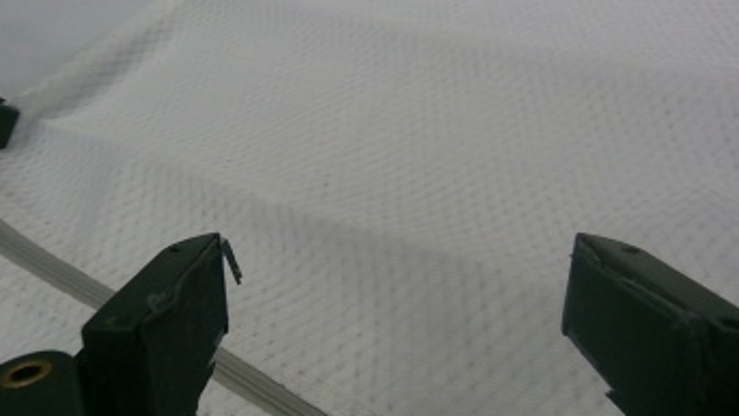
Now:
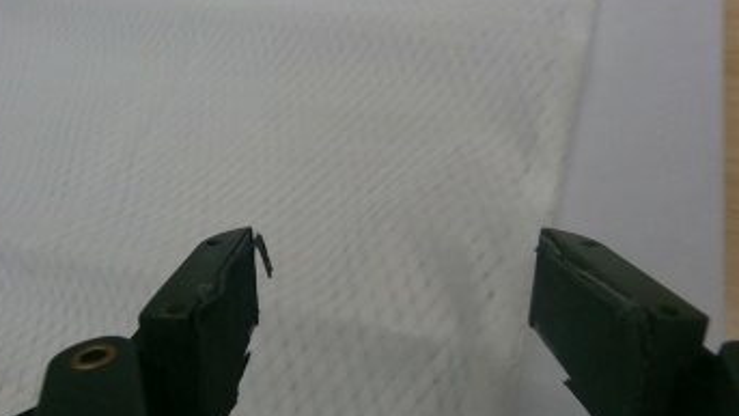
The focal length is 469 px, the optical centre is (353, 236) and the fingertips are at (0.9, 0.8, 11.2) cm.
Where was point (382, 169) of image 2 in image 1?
[622, 193]
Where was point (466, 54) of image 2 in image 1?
[705, 106]
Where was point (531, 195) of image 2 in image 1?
out of view
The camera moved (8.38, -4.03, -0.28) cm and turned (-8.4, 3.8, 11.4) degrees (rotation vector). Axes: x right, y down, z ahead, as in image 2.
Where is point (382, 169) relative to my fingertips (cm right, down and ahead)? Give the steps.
Match in image 1: (622, 193)
Lens distortion: small
Without the rotation = (622, 193) rotated by (8.4, -3.8, -11.4) degrees = (570, 76)
Parallax in x = 570 - 382 = 188 px
Pixels from centre = 570 - 353 = 217 px
Depth = (focal length * move right - pixels from centre * move ahead) / parallax = (469 * 8.38 - 217 * (-0.28)) / 188 = (3930.22 - (-60.76)) / 188 = 3990.98 / 188 = 21.2 cm
Right of the camera = (x - centre x) * depth / focal length = (382 - 353) * 21.2 / 469 = 1.3 cm
Down from the camera = (y - centre y) * depth / focal length = (169 - 236) * 21.2 / 469 = -3.0 cm
Offset = (right, down, depth) - fingertips = (1.3, -3.0, 21.2) - (0.9, 0.8, 11.2) = (0.4, -3.8, 10.0) cm
Between the fingers? no
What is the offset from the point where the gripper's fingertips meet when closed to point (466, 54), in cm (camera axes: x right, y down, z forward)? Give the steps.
Match in image 1: (705, 106)
Lens distortion: small
Without the rotation = (705, 106) rotated by (8.4, -3.8, -11.4) degrees = (640, -30)
Parallax in x = 640 - 466 = 174 px
Pixels from centre = 640 - 353 = 287 px
Depth = (focal length * move right - pixels from centre * move ahead) / parallax = (469 * 8.38 - 287 * (-0.28)) / 174 = (3930.22 - (-80.36)) / 174 = 4010.58 / 174 = 23.0 cm
Right of the camera = (x - centre x) * depth / focal length = (466 - 353) * 23.0 / 469 = 5.5 cm
Down from the camera = (y - centre y) * depth / focal length = (54 - 236) * 23.0 / 469 = -8.9 cm
Offset = (right, down, depth) - fingertips = (5.5, -8.9, 23.0) - (0.9, 0.8, 11.2) = (4.6, -9.7, 11.8) cm
Between the fingers? no
